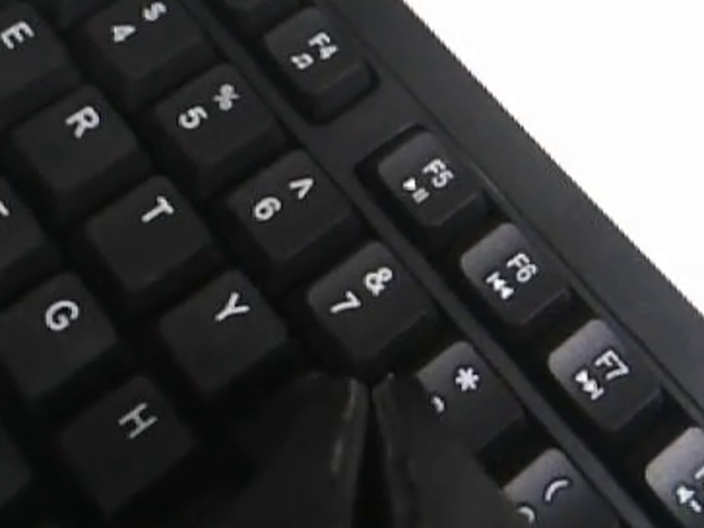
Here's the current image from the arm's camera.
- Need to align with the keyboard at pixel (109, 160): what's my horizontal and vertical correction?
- Left: 0.038 meters; up: 0.033 meters
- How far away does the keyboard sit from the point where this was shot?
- Approximately 0.143 meters
